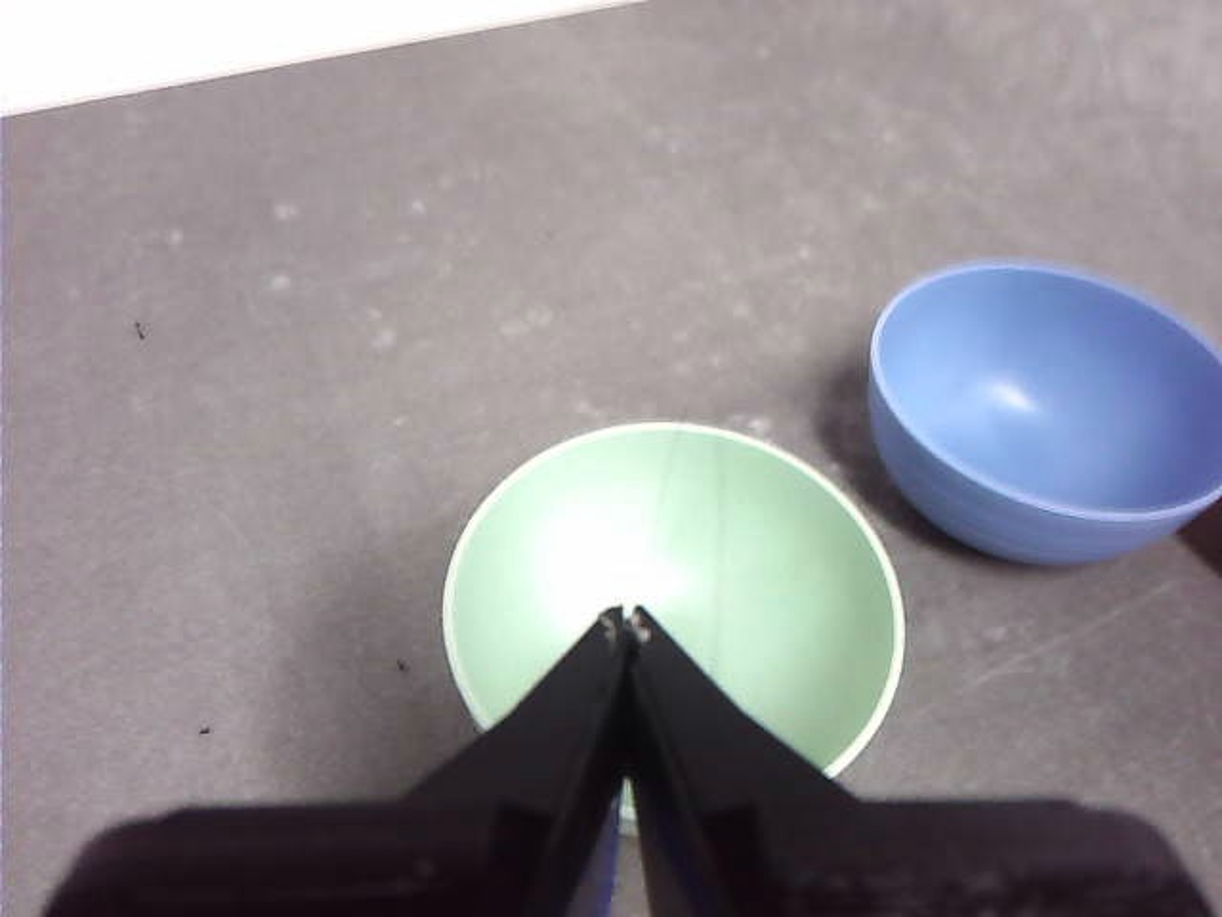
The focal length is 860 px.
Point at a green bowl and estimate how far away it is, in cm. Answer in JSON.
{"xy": [707, 526], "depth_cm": 35.4}
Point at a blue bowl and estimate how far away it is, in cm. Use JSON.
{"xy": [1045, 405], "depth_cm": 43.2}
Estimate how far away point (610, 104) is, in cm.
64.8
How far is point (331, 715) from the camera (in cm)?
33.3
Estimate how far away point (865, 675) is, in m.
0.284
